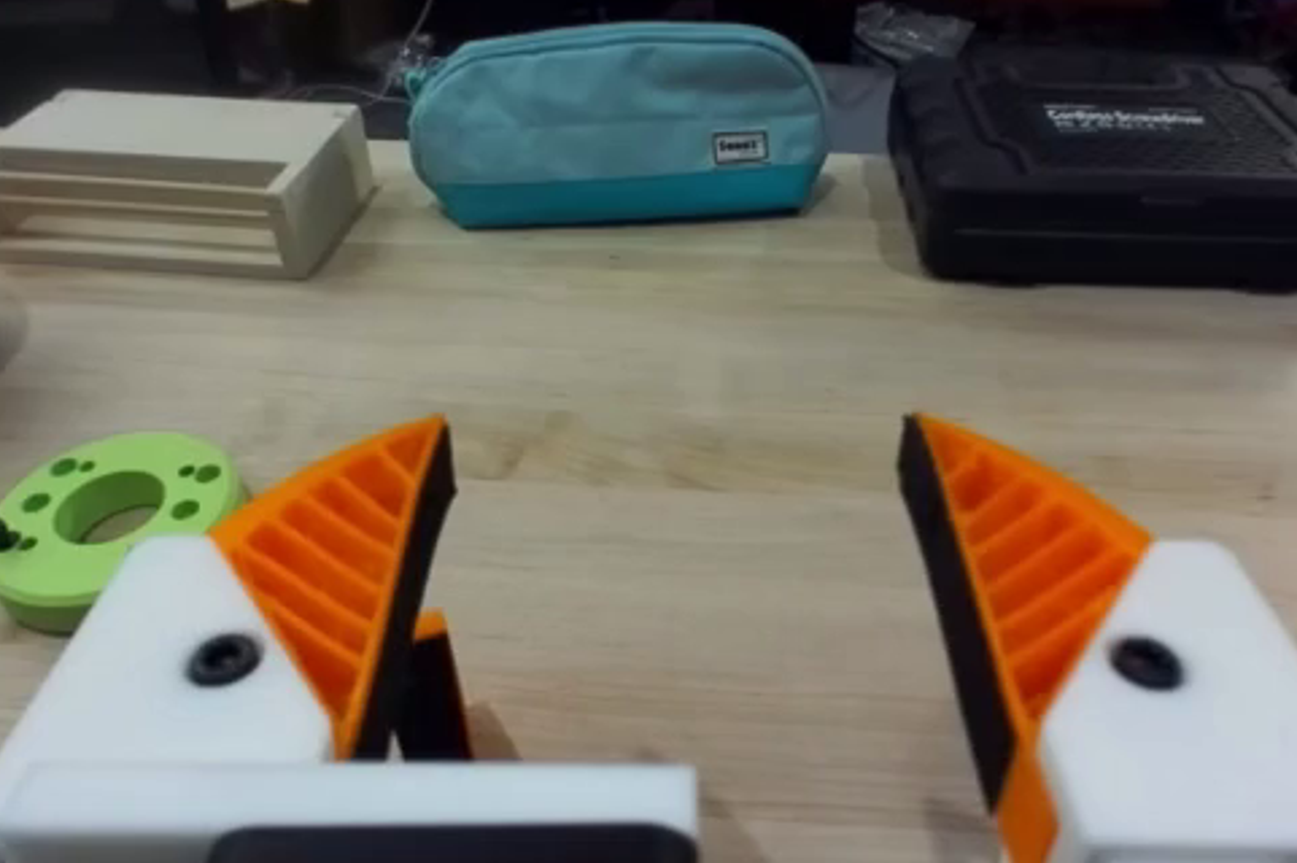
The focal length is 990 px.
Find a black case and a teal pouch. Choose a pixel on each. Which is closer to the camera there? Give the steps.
Black case: at (1131, 165), depth ≈ 49.2 cm
Teal pouch: at (618, 117), depth ≈ 54.3 cm
Comparison: 49.2 < 54.3
Closer: black case
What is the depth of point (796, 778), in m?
0.305
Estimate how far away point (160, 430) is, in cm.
43.0
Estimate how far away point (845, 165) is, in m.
0.625
